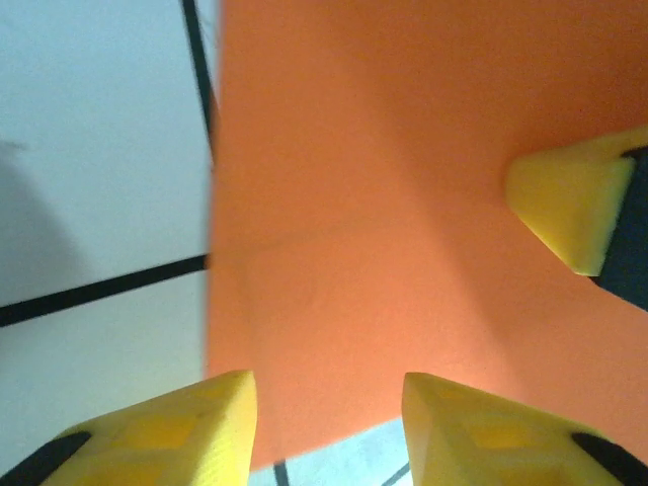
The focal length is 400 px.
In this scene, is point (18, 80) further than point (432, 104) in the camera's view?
No

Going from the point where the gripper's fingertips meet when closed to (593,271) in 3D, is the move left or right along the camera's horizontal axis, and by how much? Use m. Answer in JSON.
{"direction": "right", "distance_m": 0.071}

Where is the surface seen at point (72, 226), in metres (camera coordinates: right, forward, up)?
(-0.052, 0.083, 0.004)

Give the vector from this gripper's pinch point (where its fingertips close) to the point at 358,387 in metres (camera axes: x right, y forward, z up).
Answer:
(0.011, 0.043, -0.015)

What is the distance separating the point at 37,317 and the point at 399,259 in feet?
0.340

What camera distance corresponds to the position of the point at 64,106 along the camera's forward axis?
0.267 ft

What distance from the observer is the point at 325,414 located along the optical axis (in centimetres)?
12.9

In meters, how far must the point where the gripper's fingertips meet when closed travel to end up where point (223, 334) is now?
0.032

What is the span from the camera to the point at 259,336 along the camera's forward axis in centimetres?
11.2

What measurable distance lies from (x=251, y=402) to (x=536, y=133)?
0.130m

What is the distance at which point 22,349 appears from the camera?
0.079 meters

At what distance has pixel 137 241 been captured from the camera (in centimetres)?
9.1

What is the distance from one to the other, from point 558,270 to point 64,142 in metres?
0.176

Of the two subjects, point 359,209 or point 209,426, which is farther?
point 359,209

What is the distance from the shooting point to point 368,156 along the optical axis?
128 mm

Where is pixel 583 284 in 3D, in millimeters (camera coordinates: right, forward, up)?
(114, 172, -17)

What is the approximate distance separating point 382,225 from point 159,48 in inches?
3.22

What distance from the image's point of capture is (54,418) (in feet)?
0.271

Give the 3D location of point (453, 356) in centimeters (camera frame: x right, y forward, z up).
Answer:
(5.1, 15.5, -4.3)

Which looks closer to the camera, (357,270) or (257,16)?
(257,16)

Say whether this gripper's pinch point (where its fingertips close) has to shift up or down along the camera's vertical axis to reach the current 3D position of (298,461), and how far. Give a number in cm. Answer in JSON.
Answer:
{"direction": "down", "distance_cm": 3.3}

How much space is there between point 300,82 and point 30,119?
67 mm

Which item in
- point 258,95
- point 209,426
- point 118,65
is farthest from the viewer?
point 258,95

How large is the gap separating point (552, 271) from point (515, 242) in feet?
0.085

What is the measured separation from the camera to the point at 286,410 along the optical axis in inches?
4.70

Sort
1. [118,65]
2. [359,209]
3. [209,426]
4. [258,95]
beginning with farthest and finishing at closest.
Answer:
1. [359,209]
2. [258,95]
3. [118,65]
4. [209,426]

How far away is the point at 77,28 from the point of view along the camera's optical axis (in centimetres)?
8.2
